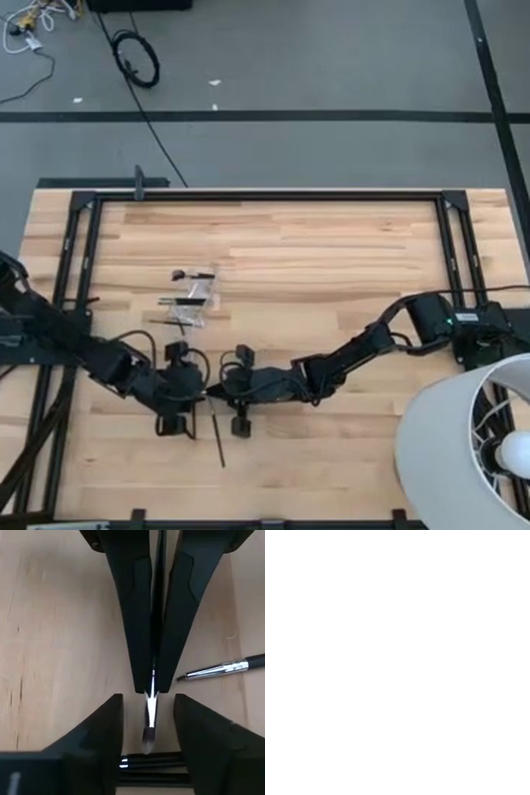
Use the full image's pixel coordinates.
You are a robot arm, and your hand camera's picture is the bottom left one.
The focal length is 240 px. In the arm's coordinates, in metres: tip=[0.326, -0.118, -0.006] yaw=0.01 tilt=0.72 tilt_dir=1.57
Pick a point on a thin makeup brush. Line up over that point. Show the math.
Thin makeup brush: pixel (150, 695)
Spot straight below the gripper: (150, 706)
Gap right in the picture ≈ -0.001 m
Gap up in the picture ≈ 0.002 m
Picture right, in the arm's axes = (cos(yaw), sin(yaw)) = (cos(0.01), sin(0.01)) = (1.000, 0.010)
Picture up, in the arm's axes = (-sin(yaw), cos(yaw)) = (-0.010, 1.000)
Move = gap right × picture right + gap up × picture up = -0.001 × (1.000, 0.010) + 0.002 × (-0.010, 1.000) = (-0.001, 0.002) m
Goal = tip + move = (0.326, -0.118) + (-0.001, 0.002) = (0.325, -0.116) m
Length of the move = √((-0.001)² + 0.002²) = 0.002 m
Already lined up (within 0.02 m)? 0.002 < 0.02, so yes
